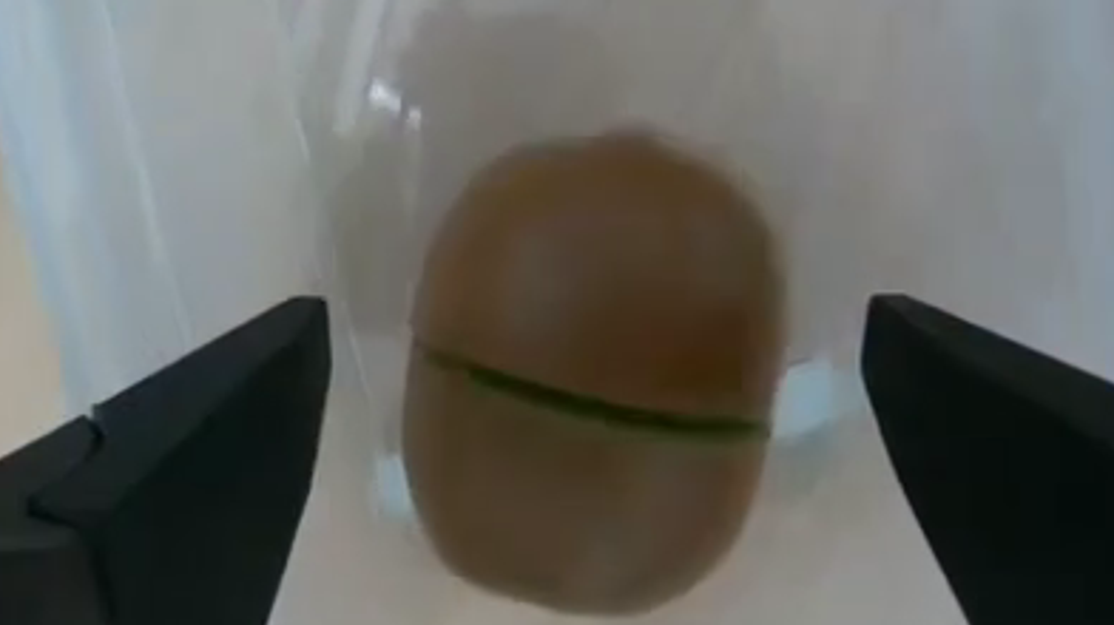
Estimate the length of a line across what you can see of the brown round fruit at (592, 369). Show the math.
Real size ≈ 4.6 cm
Endpoints: (414, 344), (772, 395)
Apparent size = √((772 - 414)² + (395 - 344)²) = 362 px
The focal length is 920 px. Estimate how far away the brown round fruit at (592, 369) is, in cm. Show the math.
Distance from the camera = focal length × real size / apparent size = 920 × 4.6 / 362 = 11.7 cm
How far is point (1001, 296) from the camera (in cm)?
16.3
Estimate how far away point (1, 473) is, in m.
0.065
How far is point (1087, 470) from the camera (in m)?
0.070
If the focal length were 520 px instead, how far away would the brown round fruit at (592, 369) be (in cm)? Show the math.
Distance from the camera = focal length × real size / apparent size = 520 × 4.6 / 362 = 6.6 cm
